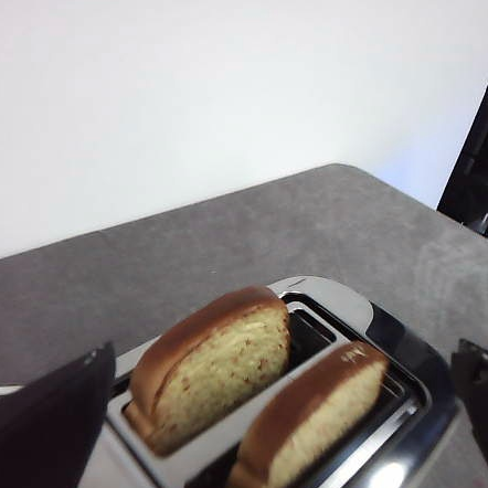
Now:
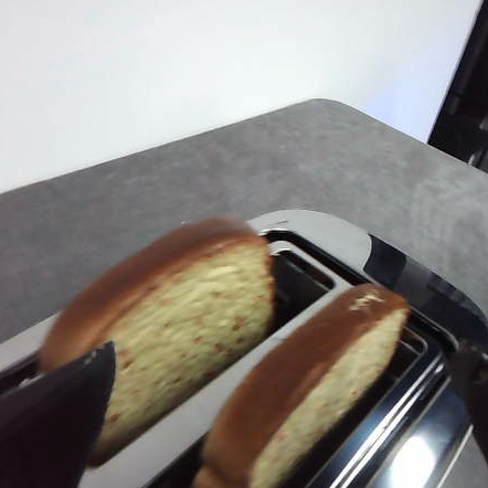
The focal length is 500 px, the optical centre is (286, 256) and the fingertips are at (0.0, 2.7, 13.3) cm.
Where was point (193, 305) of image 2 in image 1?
[232, 349]
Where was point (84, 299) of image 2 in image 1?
[165, 340]
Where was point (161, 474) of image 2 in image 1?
[206, 468]
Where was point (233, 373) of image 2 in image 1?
[257, 401]
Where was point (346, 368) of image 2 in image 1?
[338, 401]
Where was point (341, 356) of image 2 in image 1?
[335, 392]
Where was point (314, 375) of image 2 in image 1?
[315, 404]
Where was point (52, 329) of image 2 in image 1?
[142, 359]
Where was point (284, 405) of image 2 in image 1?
[293, 423]
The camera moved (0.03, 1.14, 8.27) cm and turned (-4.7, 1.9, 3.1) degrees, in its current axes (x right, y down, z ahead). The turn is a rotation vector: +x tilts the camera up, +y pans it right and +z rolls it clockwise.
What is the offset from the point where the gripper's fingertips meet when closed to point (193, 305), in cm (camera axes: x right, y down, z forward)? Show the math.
Same point in image 1: (232, 349)
Lens distortion: small
With the camera's turn undone = (232, 349) rotated by (4.7, -1.9, -3.1) degrees = (220, 311)
Disparity in x = 220 - 193 = 27 px
Pixels from centre = 220 - 286 = -66 px
Depth = (focal length * move right - pixels from centre * move ahead) / disparity = (500 * 0.03 - (-66) * 8.27) / 27 = (15 - (-545.82)) / 27 = 560.82 / 27 = 20.8 cm
Right of the camera = (x - centre x) * depth / focal length = (193 - 286) * 20.8 / 500 = -3.9 cm
Down from the camera = (y - centre y) * depth / focal length = (305 - 256) * 20.8 / 500 = 2.0 cm
From the fingertips = (right, down, depth) - fingertips = (-3.9, 2.0, 20.8) - (0.0, 2.7, 13.3) = (-3.9, -0.7, 7.5) cm
Between the fingers? no
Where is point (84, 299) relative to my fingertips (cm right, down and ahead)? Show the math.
Same point in image 1: (165, 340)
Lens distortion: small
With the camera's turn undone = (165, 340) rotated by (4.7, -1.9, -3.1) degrees = (152, 306)
Disparity in x = 152 - 84 = 68 px
Pixels from centre = 152 - 286 = -134 px
Depth = (focal length * move right - pixels from centre * move ahead) / disparity = (500 * 0.03 - (-134) * 8.27) / 68 = (15 - (-1108.18)) / 68 = 1123.18 / 68 = 16.5 cm
Right of the camera = (x - centre x) * depth / focal length = (84 - 286) * 16.5 / 500 = -6.7 cm
Down from the camera = (y - centre y) * depth / focal length = (299 - 256) * 16.5 / 500 = 1.4 cm
From the fingertips = (right, down, depth) - fingertips = (-6.7, 1.4, 16.5) - (0.0, 2.7, 13.3) = (-6.7, -1.3, 3.2) cm
Between the fingers? no
